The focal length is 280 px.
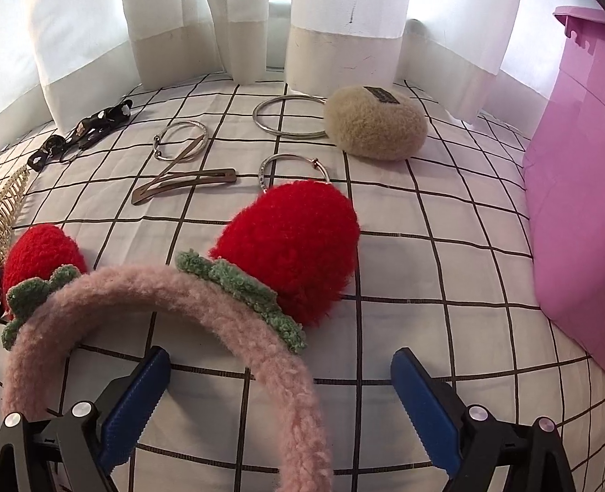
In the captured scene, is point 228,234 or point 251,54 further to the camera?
point 251,54

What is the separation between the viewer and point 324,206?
0.374 feet

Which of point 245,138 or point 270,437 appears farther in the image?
point 245,138

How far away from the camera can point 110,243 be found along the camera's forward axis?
135mm

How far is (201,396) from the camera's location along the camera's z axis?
9.7cm

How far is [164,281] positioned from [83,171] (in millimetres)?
169

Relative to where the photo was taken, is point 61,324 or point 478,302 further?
point 478,302

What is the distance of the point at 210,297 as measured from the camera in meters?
0.091

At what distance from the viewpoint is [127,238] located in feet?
0.451

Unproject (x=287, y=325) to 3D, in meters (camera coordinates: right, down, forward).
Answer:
(-0.005, 0.026, 0.090)

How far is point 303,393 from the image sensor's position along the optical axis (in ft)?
0.264

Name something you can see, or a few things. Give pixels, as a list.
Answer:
- pink plastic tub (586,196)

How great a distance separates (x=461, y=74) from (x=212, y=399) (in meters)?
0.327

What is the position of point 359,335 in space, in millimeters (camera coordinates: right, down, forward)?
(25, 39, 118)

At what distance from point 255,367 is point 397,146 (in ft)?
0.511

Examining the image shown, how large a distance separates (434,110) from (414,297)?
0.223 metres

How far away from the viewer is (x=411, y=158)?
195 mm

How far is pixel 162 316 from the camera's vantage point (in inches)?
4.51
